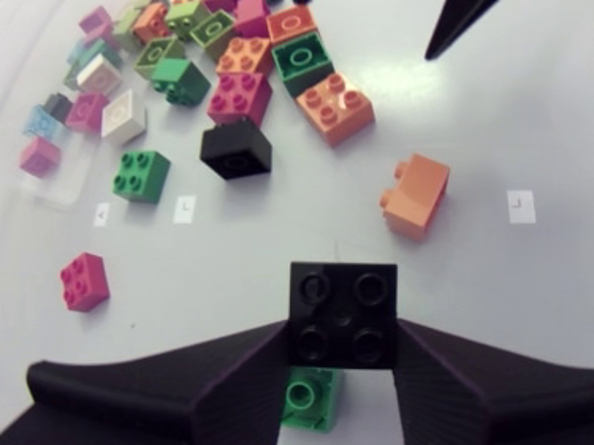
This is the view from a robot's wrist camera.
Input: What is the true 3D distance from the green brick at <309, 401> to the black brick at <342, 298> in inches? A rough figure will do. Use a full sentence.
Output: The segment joining the green brick at <309, 401> and the black brick at <342, 298> has a length of 3in.
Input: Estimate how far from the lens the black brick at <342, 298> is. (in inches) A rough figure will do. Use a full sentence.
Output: The estimated depth of the black brick at <342, 298> from the camera is 4in.
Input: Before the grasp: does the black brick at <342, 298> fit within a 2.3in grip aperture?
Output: yes
